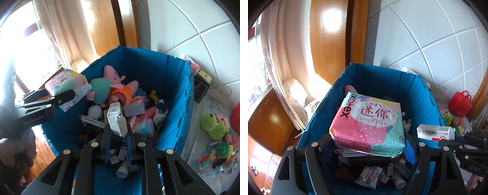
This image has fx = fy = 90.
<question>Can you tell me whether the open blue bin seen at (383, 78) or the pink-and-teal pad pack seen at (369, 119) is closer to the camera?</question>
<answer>the pink-and-teal pad pack</answer>
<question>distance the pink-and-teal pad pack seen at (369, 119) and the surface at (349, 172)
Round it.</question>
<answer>0.30 m</answer>
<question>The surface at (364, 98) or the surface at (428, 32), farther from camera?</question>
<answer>the surface at (428, 32)</answer>
